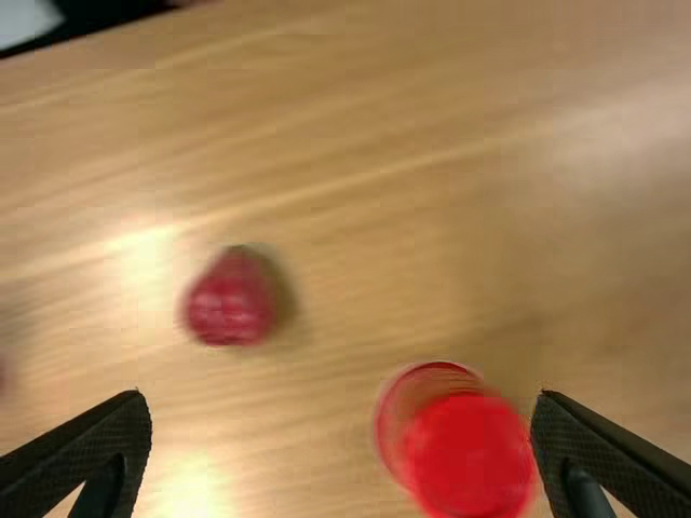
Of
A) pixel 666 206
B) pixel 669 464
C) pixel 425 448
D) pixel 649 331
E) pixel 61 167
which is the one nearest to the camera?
pixel 669 464

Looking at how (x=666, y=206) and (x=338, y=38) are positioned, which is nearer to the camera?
(x=666, y=206)

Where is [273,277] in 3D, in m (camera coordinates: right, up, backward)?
(-0.053, -0.014, -0.342)

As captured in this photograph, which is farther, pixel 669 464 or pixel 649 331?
pixel 649 331

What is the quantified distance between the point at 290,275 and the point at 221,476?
6.25 inches

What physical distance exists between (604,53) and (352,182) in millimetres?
249

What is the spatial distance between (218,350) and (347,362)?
102 millimetres

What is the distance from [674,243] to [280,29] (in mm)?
388

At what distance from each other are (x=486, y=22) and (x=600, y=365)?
1.025ft

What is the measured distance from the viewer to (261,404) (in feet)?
1.042

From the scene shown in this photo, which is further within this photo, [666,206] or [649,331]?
[666,206]

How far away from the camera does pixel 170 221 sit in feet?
1.195

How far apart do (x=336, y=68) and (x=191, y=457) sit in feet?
1.154

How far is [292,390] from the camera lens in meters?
0.318

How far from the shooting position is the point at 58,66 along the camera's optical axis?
0.421 metres

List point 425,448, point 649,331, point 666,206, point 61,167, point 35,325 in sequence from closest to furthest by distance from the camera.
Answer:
point 425,448 → point 649,331 → point 666,206 → point 35,325 → point 61,167

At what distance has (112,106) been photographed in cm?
40.2

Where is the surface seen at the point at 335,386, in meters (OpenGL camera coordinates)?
(-0.002, -0.095, -0.315)

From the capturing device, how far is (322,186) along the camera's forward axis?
1.174ft

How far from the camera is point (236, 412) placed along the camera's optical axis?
0.318 meters

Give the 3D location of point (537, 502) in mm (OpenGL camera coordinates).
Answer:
(137, -167, -286)

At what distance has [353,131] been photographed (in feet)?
1.208

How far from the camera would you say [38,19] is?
0.438 meters
